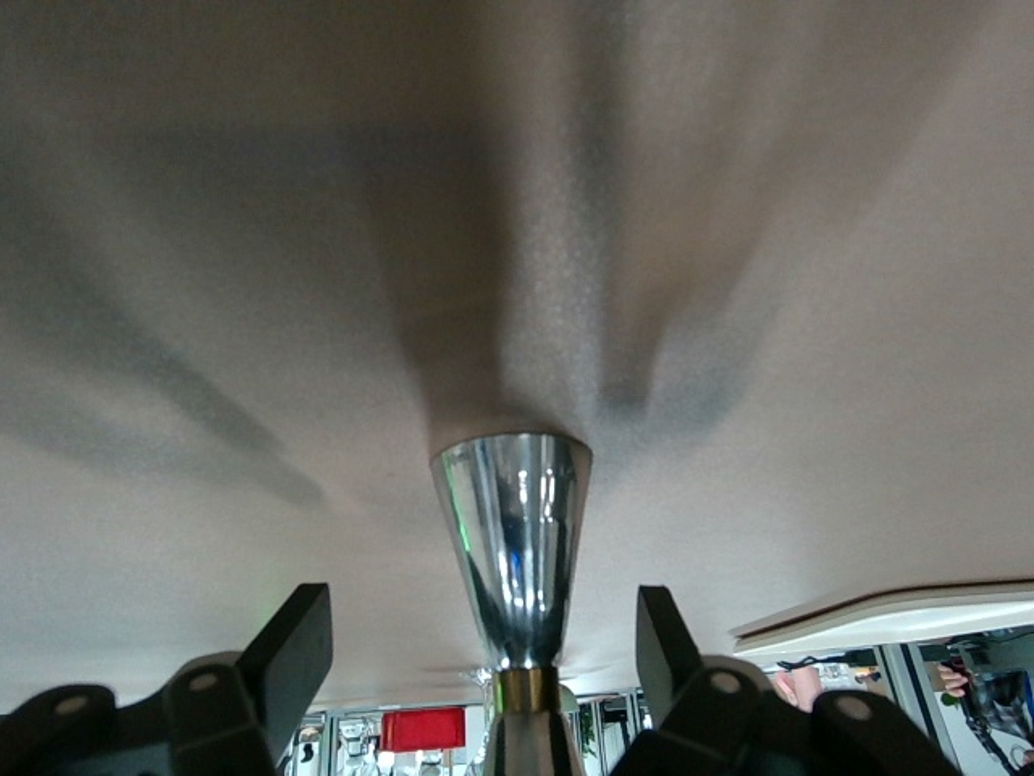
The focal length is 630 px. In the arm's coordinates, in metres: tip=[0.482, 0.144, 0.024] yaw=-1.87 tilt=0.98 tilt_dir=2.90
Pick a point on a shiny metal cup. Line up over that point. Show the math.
Shiny metal cup: pixel (514, 542)
Where the gripper would land: (482, 631)
Error right in the image ~ 0.010 m
Error up in the image ~ 0.036 m
Image right, in the arm's axes = (cos(yaw), sin(yaw)) = (cos(-1.87), sin(-1.87)) = (-0.295, -0.956)
Image up, in the arm's axes = (-sin(yaw), cos(yaw)) = (0.956, -0.295)
Move = error right * image right + error up * image up = 0.010 * (-0.295, -0.956) + 0.036 * (0.956, -0.295) = (0.031, -0.020) m
Goal = tip + move = (0.482, 0.144) + (0.031, -0.020) = (0.513, 0.124) m
Distance to move = sqrt(0.031**2 + (-0.020)**2) = 0.037 m
Lined up before the move (within 0.02 m)? 0.037 >= 0.02, so no
